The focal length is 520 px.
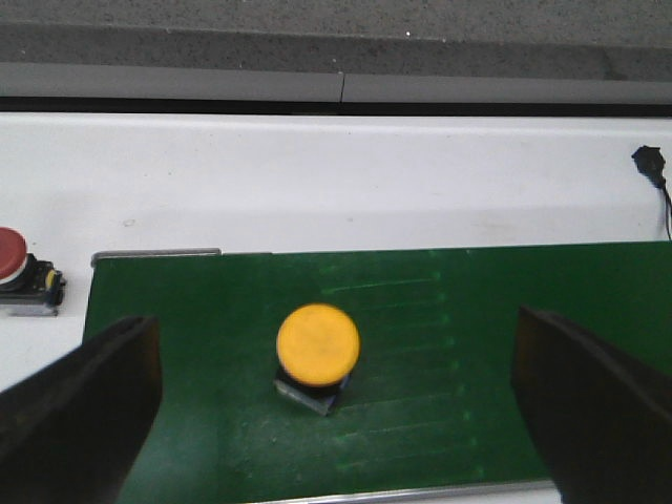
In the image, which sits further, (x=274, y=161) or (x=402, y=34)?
(x=274, y=161)

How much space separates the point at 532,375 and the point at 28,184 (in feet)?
1.43

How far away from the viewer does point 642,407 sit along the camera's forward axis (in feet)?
0.24

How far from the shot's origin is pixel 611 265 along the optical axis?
36.1 cm

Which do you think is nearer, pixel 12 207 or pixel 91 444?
pixel 91 444

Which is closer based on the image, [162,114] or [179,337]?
[179,337]

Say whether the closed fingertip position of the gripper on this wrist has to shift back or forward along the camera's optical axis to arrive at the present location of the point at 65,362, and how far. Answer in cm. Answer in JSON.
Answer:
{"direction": "back", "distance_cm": 2.7}

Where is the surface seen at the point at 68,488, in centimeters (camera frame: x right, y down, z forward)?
(-3.9, 3.8, 7.6)

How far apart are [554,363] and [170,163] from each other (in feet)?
1.33

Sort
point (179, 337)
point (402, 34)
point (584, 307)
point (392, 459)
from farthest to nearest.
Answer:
1. point (402, 34)
2. point (584, 307)
3. point (179, 337)
4. point (392, 459)

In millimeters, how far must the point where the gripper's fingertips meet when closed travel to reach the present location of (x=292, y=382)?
178

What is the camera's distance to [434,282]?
1.120 feet

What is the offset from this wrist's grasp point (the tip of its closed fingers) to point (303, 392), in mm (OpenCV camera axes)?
(-18, 56, 169)

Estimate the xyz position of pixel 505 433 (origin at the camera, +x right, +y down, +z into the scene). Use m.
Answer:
(0.097, 0.116, 0.299)

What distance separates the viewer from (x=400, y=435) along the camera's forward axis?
29.3 centimetres

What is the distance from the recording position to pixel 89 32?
1.285 feet

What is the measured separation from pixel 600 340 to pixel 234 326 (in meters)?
0.25

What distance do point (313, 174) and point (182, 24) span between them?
0.16m

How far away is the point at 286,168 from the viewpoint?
1.500 ft

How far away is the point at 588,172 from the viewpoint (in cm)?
48.7

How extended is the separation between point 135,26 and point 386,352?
300mm

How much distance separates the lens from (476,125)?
1.651 ft

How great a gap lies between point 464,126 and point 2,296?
15.89 inches

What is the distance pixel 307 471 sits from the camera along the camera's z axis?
0.28 metres

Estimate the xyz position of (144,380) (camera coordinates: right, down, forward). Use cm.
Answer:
(-3.8, 2.9, 10.2)

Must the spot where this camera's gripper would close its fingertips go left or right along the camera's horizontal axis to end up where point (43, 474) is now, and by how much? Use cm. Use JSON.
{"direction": "left", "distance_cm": 3.9}

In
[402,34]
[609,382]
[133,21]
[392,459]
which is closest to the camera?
[609,382]
